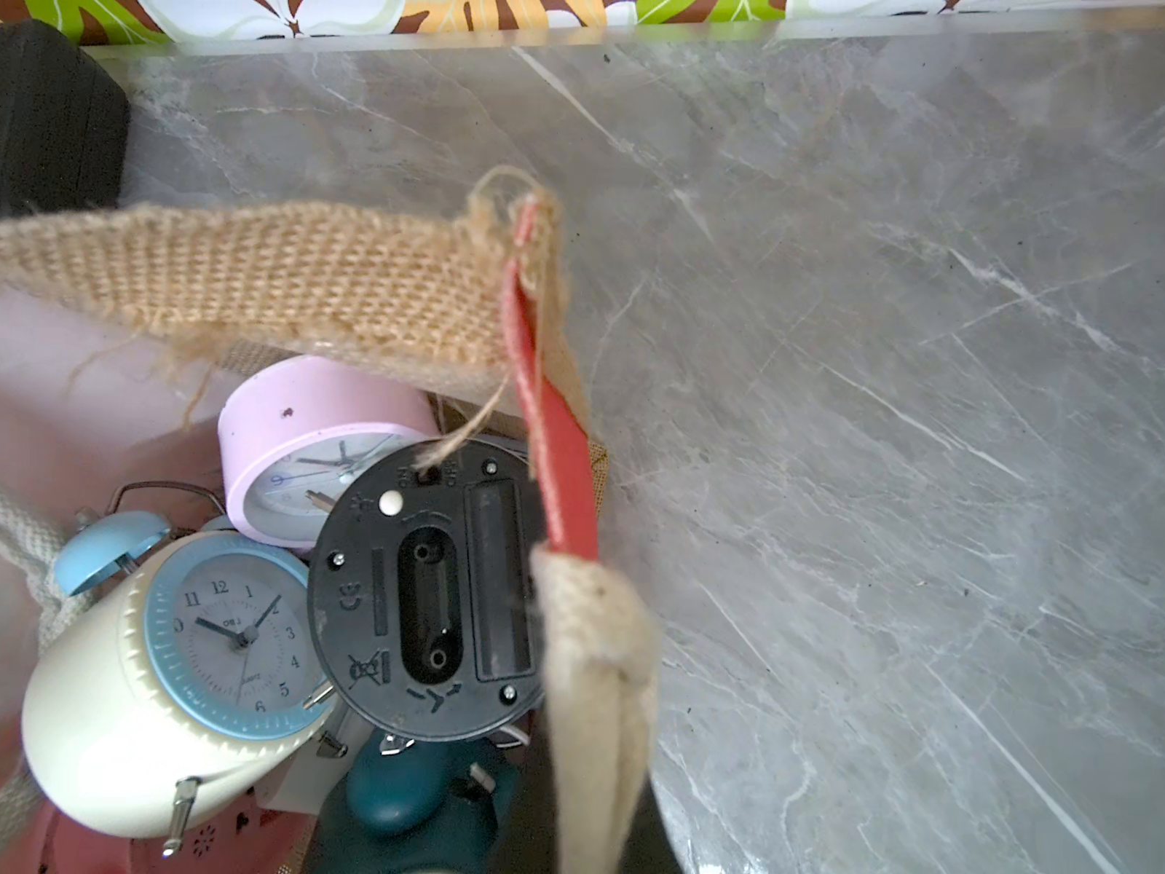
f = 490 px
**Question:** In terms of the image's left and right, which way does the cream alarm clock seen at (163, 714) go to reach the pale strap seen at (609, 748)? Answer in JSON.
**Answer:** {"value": "right"}

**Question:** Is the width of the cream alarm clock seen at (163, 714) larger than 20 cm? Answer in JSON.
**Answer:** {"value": false}

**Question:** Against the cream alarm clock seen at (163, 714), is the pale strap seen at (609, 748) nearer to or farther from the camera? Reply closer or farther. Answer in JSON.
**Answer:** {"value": "closer"}

